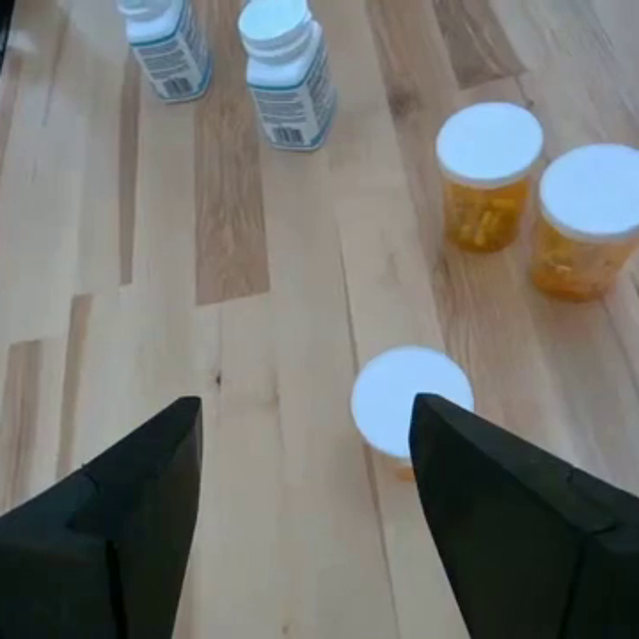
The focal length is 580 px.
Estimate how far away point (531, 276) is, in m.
0.29
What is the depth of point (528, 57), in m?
0.35
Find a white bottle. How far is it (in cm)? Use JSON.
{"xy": [279, 29], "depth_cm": 30.8}
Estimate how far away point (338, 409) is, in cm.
29.6
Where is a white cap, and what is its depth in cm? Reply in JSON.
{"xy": [604, 180], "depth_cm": 23.5}
